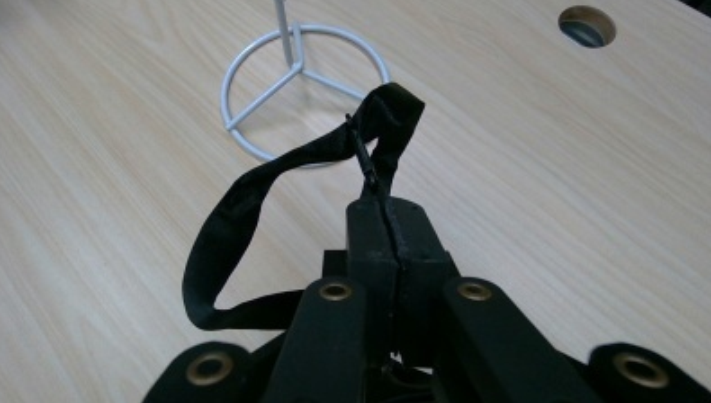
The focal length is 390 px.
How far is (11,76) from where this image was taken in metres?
0.322

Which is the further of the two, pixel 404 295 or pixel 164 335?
pixel 164 335

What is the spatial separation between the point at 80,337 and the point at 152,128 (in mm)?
157

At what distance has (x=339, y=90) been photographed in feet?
1.019

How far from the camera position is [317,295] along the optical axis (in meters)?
0.072

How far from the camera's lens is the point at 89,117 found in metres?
0.307

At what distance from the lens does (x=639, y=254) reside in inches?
10.72

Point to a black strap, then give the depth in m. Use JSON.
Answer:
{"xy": [236, 216], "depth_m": 0.154}

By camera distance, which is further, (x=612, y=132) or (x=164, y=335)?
(x=612, y=132)

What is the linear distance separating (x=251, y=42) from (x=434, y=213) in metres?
0.215

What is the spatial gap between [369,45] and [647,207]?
0.245m

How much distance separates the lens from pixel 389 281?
81 millimetres

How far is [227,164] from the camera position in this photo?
0.959 feet

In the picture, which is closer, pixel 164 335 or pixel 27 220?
pixel 164 335

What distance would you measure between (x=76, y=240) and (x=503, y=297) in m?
0.298

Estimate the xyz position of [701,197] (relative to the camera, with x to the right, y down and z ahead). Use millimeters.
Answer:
(252, -3, 289)

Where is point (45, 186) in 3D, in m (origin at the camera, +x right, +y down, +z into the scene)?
(-0.231, -0.011, 0.284)

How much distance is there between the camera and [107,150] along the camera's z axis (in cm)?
29.6
